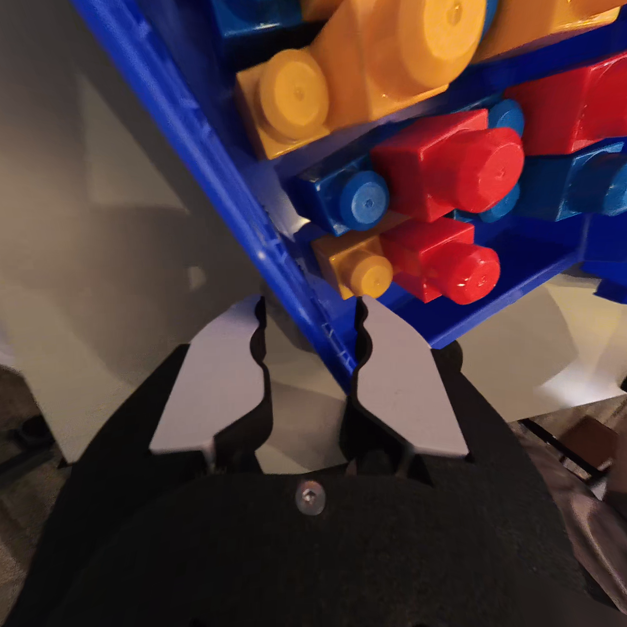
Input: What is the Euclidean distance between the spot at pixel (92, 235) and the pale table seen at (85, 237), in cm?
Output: ~0.4 cm
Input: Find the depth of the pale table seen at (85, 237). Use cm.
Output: ~14.5 cm
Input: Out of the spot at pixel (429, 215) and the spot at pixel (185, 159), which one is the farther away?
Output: the spot at pixel (429, 215)
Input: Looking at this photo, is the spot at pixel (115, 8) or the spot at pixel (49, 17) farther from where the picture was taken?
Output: the spot at pixel (49, 17)
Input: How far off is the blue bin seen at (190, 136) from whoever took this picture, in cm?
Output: ~6.1 cm
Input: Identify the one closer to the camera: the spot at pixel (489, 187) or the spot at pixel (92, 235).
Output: the spot at pixel (489, 187)
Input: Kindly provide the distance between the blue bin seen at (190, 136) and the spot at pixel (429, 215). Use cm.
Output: ~9.7 cm
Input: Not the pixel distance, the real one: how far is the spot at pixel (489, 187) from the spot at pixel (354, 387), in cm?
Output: ~8.6 cm
